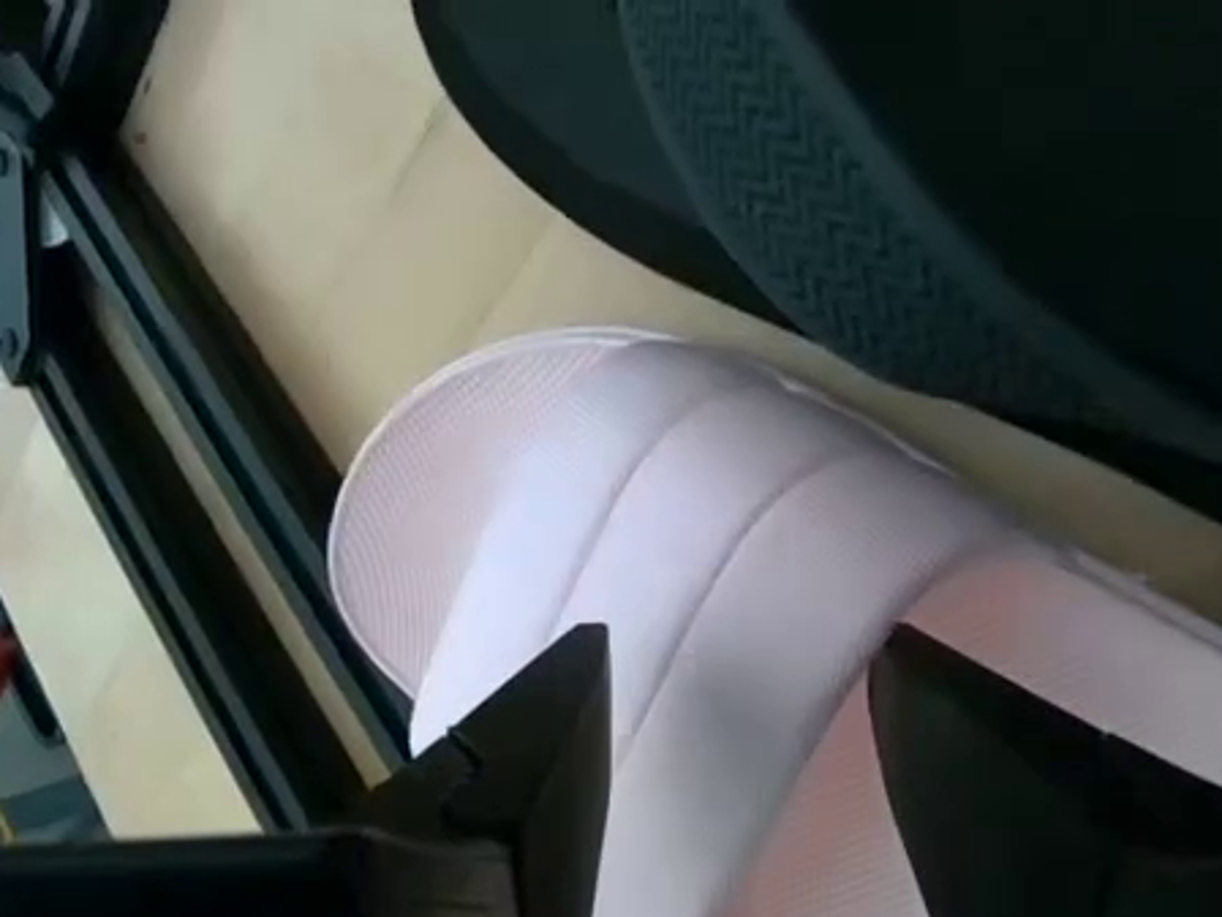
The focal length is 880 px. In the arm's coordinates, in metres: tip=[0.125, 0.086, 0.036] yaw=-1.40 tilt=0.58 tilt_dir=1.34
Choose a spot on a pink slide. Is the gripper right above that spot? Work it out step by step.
Pink slide: at (608, 477)
Where the gripper would land: (759, 642)
Error right in the image ≈ -0.030 m
Error up in the image ≈ 0.019 m
Image right, in the arm's axes = (cos(yaw), sin(yaw)) = (cos(-1.40), sin(-1.40)) = (0.170, -0.985)
Image up, in the arm's axes = (-sin(yaw), cos(yaw)) = (0.985, 0.170)
Move = error right * image right + error up * image up = -0.030 * (0.170, -0.985) + 0.019 * (0.985, 0.170) = (0.014, 0.033) m
Goal = tip + move = (0.125, 0.086) + (0.014, 0.033) = (0.139, 0.119) m
Distance to move = sqrt(0.014^2 + 0.033^2) = 0.036 m
Lined up (within 0.02 m)? 0.036 >= 0.02, so no
